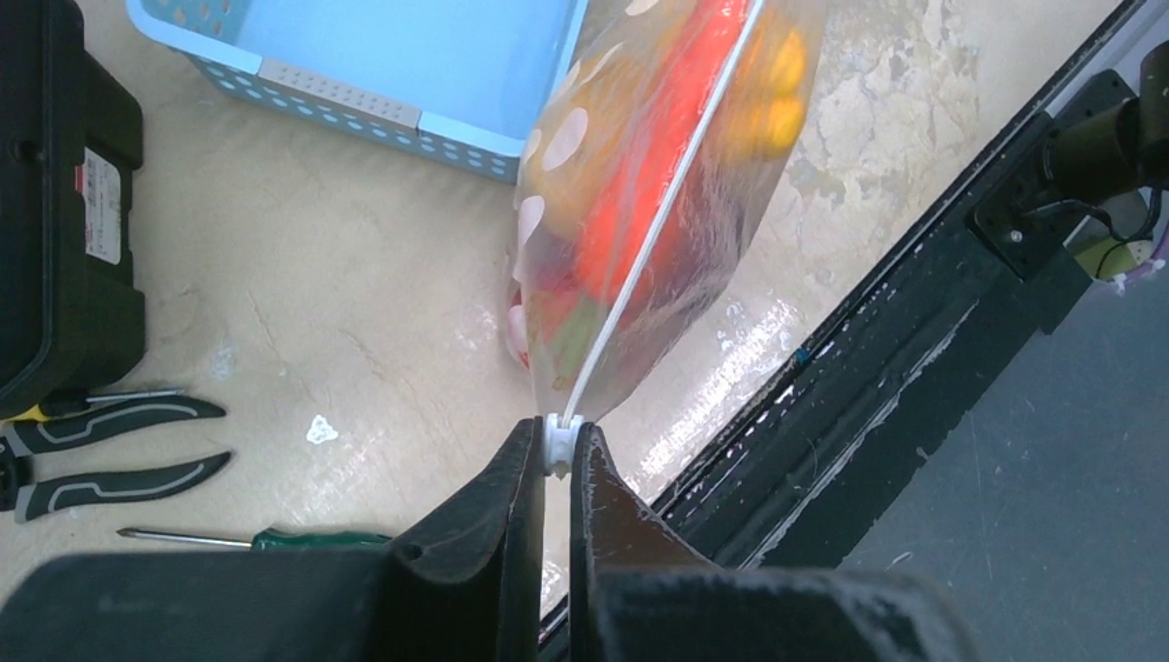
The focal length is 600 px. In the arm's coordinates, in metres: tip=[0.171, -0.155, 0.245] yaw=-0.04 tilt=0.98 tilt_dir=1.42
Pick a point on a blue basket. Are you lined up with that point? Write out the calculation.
Blue basket: pixel (428, 76)
Where the gripper would land if lowered vertically: (519, 420)
Error right in the image: about -0.064 m
Error up in the image: about 0.223 m
Image right, in the arm's axes = (cos(yaw), sin(yaw)) = (cos(-0.04), sin(-0.04)) = (0.999, -0.040)
Image up, in the arm's axes = (-sin(yaw), cos(yaw)) = (0.040, 0.999)
Move = error right * image right + error up * image up = -0.064 * (0.999, -0.040) + 0.223 * (0.040, 0.999) = (-0.055, 0.225) m
Target = tip + move = (0.171, -0.155) + (-0.055, 0.225) = (0.116, 0.070) m
Length of the move = sqrt((-0.055)^2 + 0.225^2) = 0.232 m
Lined up (within 0.02 m)? 0.232 >= 0.02, so no
